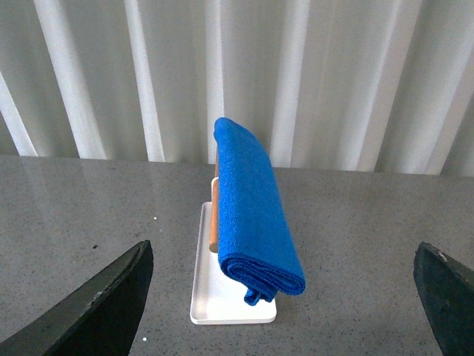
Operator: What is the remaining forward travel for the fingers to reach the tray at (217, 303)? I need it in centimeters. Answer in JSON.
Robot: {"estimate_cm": 20.7}
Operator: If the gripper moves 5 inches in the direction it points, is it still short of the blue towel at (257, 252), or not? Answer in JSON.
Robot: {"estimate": true}
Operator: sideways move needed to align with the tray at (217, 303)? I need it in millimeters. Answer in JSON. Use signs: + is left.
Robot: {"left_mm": 52}
